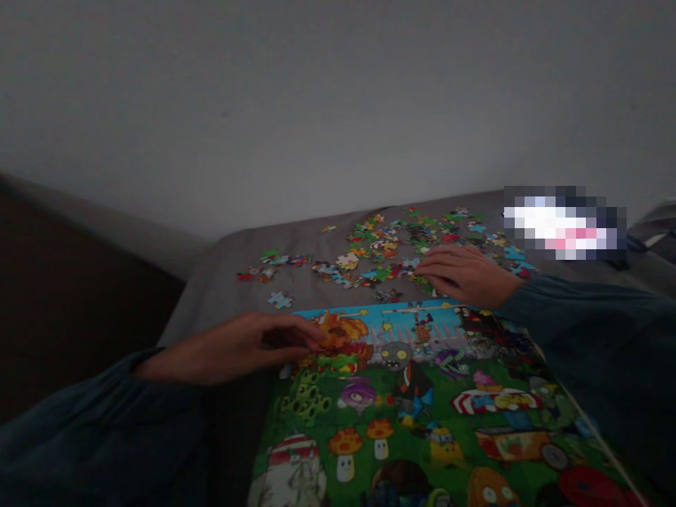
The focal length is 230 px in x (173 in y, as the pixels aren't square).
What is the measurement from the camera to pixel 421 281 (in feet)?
1.029

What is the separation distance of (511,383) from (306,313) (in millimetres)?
248

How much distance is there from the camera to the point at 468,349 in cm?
22.9

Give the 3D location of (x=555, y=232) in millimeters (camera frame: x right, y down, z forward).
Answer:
(346, -44, 312)

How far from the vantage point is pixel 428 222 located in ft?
1.345

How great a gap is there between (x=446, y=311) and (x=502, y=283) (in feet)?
0.274

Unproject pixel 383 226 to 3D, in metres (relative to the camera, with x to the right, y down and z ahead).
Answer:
(0.089, -0.070, 0.428)

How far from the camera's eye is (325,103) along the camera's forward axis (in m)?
0.624

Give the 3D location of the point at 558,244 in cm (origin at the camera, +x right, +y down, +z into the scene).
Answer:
(33.9, -1.8, 30.0)

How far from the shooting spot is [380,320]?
283mm

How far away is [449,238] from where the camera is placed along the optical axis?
37.0cm

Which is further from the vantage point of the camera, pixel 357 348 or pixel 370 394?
pixel 357 348

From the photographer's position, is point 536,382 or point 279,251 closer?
point 536,382

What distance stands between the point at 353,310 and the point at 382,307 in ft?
0.128

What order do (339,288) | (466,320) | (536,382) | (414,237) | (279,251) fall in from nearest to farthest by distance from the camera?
(536,382) < (466,320) < (339,288) < (414,237) < (279,251)

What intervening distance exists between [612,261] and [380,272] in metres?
0.326

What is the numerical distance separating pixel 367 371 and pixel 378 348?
0.104 feet

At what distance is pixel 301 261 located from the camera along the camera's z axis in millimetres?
396

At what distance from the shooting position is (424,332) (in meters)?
0.258

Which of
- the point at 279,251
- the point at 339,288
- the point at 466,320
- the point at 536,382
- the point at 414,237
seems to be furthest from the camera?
the point at 279,251

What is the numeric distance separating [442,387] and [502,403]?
54mm

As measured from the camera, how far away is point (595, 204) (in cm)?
33.4

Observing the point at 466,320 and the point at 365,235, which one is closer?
the point at 466,320
